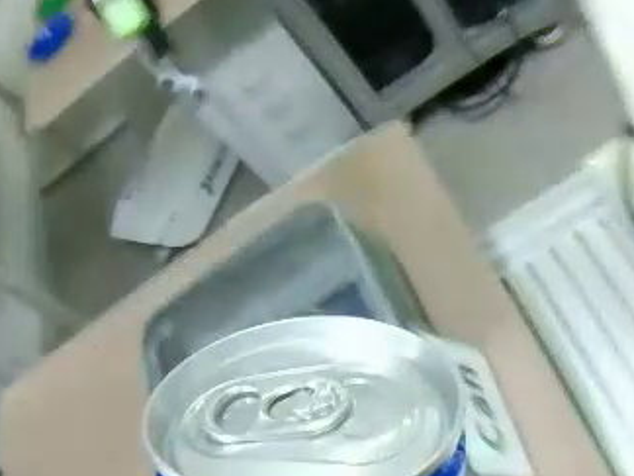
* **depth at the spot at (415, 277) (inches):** 24.0
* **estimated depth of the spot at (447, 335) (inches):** 22.2
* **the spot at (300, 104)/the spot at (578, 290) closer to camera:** spot at (578, 290)
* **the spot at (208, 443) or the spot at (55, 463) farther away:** spot at (55, 463)
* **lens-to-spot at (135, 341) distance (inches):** 29.5
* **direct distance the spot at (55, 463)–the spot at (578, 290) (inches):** 23.1
